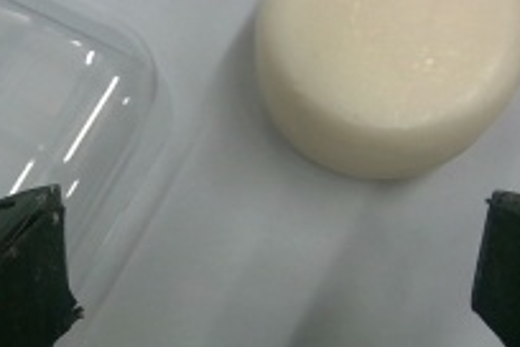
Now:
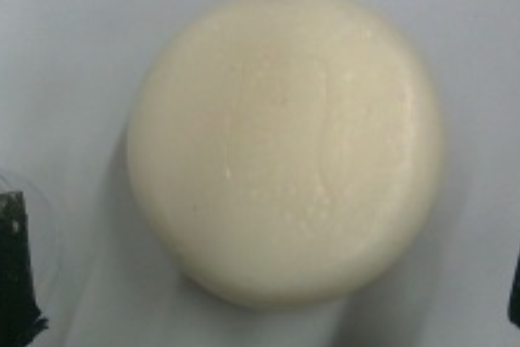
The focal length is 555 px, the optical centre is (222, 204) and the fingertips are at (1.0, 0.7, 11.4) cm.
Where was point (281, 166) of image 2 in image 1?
[394, 29]
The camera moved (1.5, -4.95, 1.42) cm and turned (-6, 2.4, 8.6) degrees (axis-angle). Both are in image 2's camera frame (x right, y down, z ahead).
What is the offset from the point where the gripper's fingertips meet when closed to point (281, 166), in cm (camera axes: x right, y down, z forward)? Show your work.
Match in image 1: (394, 29)
Lens distortion: small
With the camera's turn undone = (394, 29) rotated by (6, -2.4, -8.6) degrees = (342, -58)
Parallax in y = -58 - 166 = -224 px
Pixels from centre = -58 - 204 = -262 px
Depth = (focal length * move down - pixels from centre * move ahead) / parallax = (555 * (-4.95) - (-262) * 1.42) / (-224) = (-2747.25 - (-372.04)) / (-224) = -2375.21 / (-224) = 10.6 cm
Right of the camera = (x - centre x) * depth / focal length = (281 - 222) * 10.6 / 555 = 1.1 cm
Down from the camera = (y - centre y) * depth / focal length = (166 - 204) * 10.6 / 555 = -0.7 cm
From the fingertips = (right, down, depth) - fingertips = (1.1, -0.7, 10.6) - (1.0, 0.7, 11.4) = (0.1, -1.4, -0.8) cm
Between the fingers? maybe
